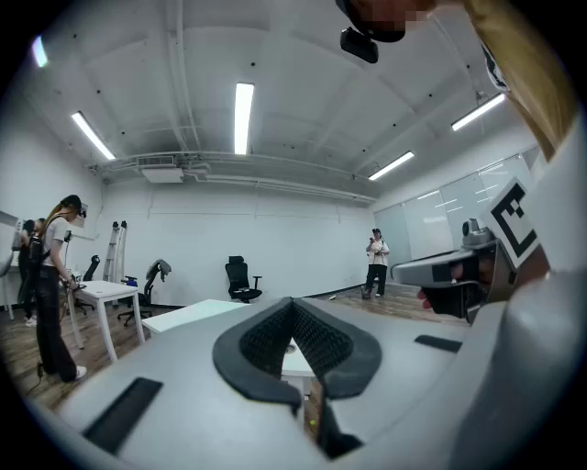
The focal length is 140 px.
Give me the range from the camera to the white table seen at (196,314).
Approx. 0.68 metres
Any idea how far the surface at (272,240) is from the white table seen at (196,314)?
Approx. 2.64 metres
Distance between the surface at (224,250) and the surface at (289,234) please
Approx. 1.59 metres
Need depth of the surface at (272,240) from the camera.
Approx. 3.30 metres
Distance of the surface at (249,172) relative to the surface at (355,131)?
Approx. 2.81 metres
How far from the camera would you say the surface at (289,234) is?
Approx. 3.48 metres
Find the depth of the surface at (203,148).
Approx. 2.51 metres
